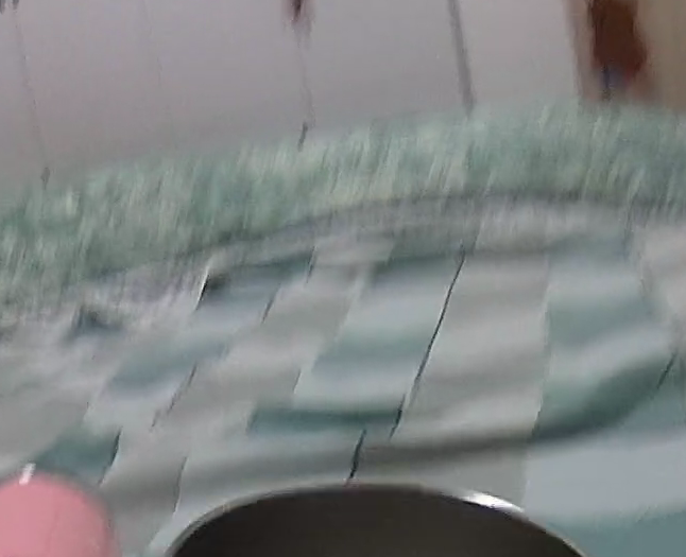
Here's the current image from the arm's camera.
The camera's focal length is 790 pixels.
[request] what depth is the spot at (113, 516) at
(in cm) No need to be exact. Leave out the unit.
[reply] 44
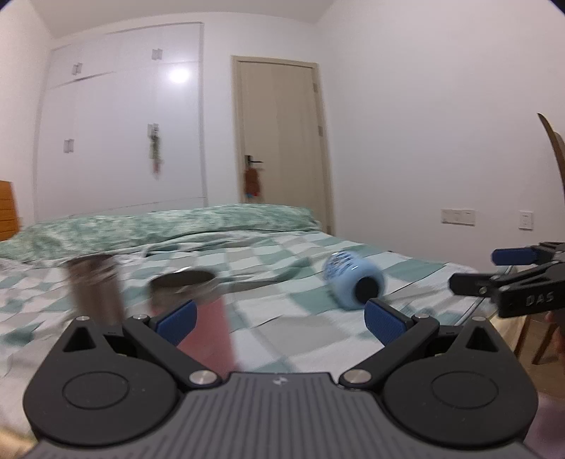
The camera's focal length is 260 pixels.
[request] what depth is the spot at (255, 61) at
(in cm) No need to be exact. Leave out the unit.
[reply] 219
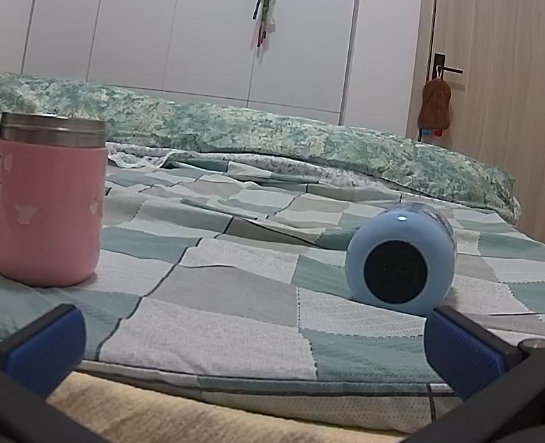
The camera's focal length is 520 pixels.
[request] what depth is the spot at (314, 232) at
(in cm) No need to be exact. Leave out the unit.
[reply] 61
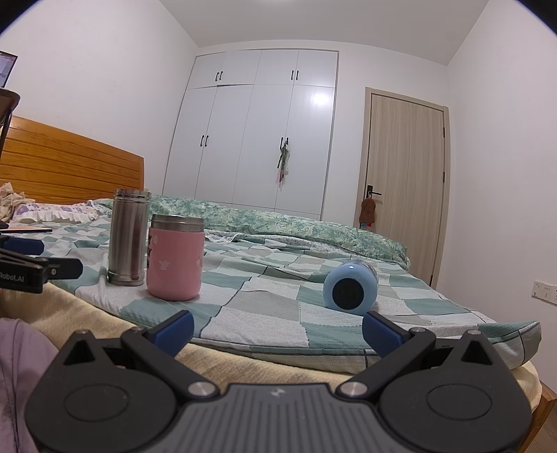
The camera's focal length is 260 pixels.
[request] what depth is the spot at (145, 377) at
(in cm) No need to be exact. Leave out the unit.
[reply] 6
